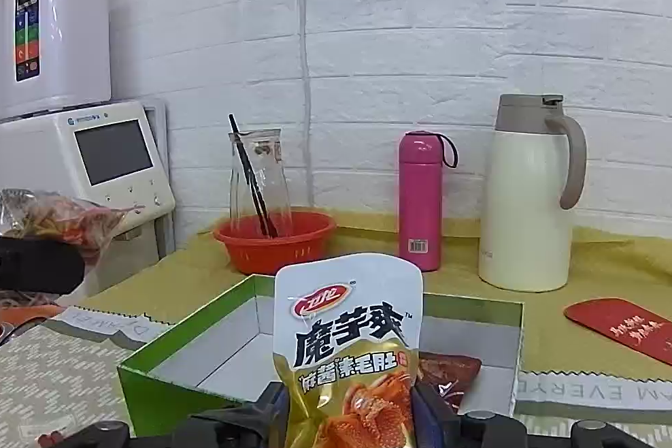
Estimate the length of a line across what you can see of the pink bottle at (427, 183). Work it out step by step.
Physical span ≈ 19.9 cm
Edge pixels: (427, 271), (428, 132)
Span in pixels = sqrt((428 - 427)^2 + (271 - 132)^2) = 139 px
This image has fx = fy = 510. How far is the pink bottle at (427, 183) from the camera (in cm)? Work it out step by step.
Depth = focal length * physical span / span in pixels = 510 * 19.9 / 139 = 73.0 cm
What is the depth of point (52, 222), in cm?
16.0
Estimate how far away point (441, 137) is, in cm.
71.2
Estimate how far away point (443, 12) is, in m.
0.683
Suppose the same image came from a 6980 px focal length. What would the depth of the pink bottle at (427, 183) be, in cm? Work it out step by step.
Depth = focal length * physical span / span in pixels = 6980 * 19.9 / 139 = 999.3 cm
